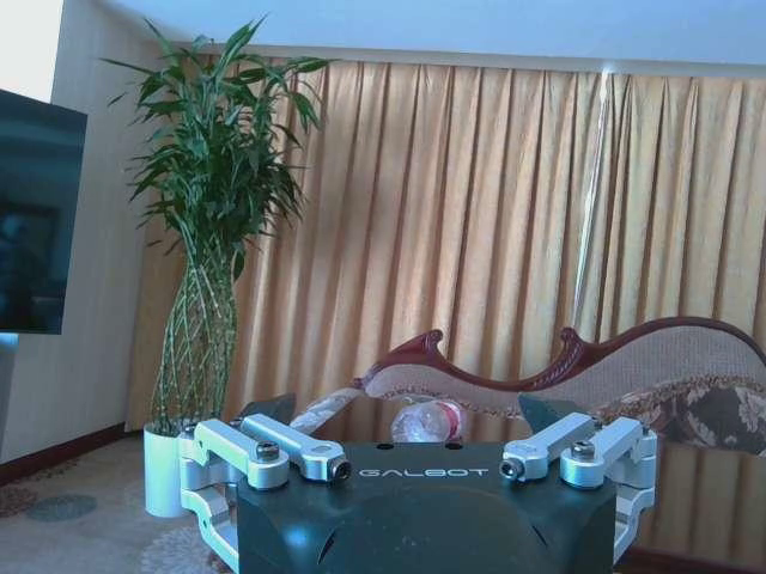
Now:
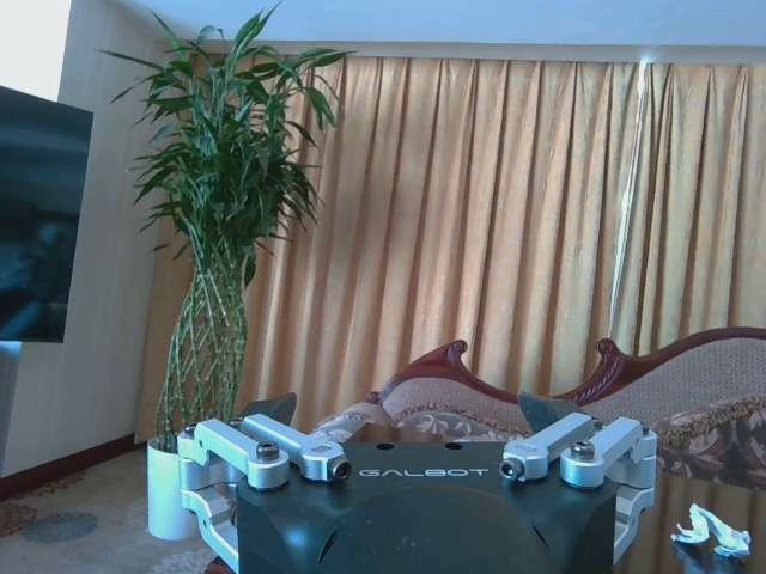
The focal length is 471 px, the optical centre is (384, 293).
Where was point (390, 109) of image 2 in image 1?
[371, 112]
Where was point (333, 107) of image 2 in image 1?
[316, 110]
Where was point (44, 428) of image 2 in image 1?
[41, 417]
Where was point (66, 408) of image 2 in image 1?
[60, 397]
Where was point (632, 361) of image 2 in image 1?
[591, 348]
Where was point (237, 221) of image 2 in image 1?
[228, 219]
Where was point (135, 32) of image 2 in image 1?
[124, 34]
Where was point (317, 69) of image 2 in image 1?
[301, 75]
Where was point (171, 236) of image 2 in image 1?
[162, 232]
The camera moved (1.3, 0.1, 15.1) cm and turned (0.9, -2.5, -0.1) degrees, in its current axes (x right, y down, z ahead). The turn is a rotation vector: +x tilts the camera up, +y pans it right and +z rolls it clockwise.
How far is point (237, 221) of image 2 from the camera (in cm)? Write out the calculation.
Same point in image 1: (228, 219)
Lens distortion: small
Corrected for the turn = (228, 219) rotated by (-0.9, 2.5, 0.1) degrees = (251, 227)
Disparity in x = 251 - 237 = 14 px
Pixels from centre = 251 - 384 = -133 px
Depth = (focal length × move right - pixels from centre × move ahead) / disparity = (471 × 1.3 - (-133) × 15.1) / 14 = (612.3 - (-2008.3)) / 14 = 2620.6 / 14 = 187.2 cm
